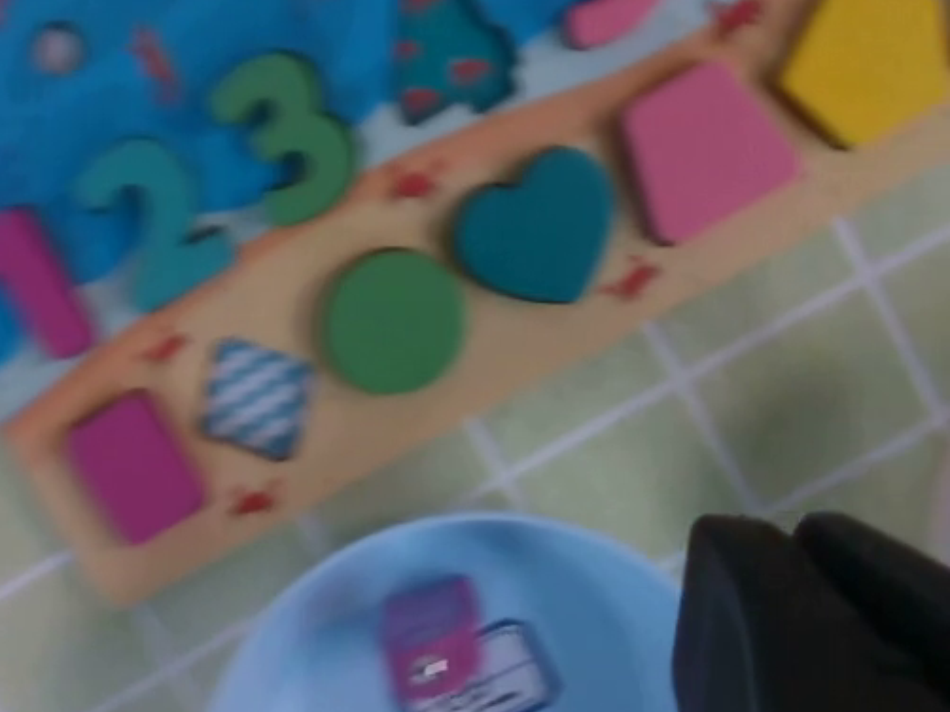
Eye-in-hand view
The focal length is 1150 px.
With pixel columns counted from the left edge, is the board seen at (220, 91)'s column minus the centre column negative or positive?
Negative
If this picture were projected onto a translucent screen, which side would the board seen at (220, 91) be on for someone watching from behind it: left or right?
Right
